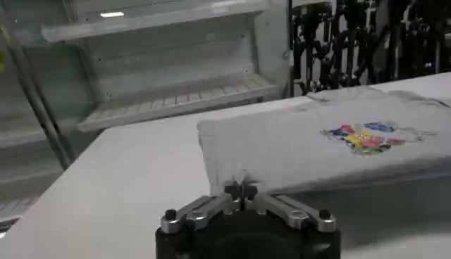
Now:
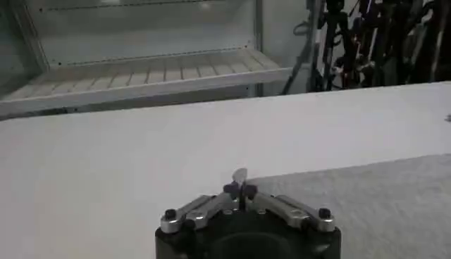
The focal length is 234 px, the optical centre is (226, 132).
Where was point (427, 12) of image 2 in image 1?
[385, 33]
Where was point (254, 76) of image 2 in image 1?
[252, 93]
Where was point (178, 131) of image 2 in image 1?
[203, 123]
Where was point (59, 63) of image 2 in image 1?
[110, 96]
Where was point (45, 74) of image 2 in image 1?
[103, 103]
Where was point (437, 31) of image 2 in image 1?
[394, 47]
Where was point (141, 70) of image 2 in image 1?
[171, 94]
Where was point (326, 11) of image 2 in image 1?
[303, 40]
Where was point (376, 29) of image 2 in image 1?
[345, 50]
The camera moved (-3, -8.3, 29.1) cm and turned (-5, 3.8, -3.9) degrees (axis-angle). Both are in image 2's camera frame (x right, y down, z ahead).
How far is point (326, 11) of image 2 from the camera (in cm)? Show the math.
Same point in image 1: (303, 40)
Lens distortion: small
Corrected for the turn = (303, 40) rotated by (5, -3.8, 3.9) degrees = (296, 23)
Shift in x = 296 - 326 = -30 px
Pixels from centre = 296 - 226 = 70 px
Depth = (focal length * move right - pixels from centre * move ahead) / shift = (234 * (-3) - 70 * 29.1) / (-30) = (-702 - 2037) / (-30) = -2739 / (-30) = 91.3 cm
